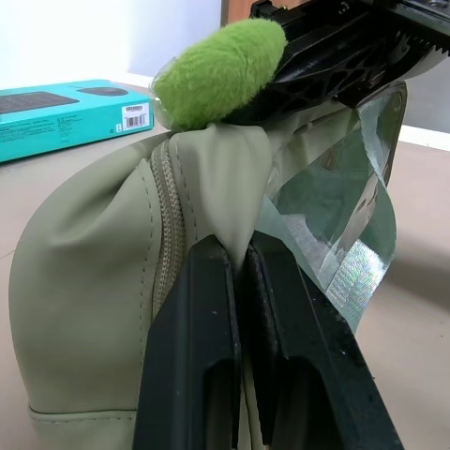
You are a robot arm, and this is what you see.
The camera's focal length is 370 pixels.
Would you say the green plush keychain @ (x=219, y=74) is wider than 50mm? no
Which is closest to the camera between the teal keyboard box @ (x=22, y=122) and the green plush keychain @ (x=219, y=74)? the green plush keychain
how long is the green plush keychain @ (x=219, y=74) 45mm
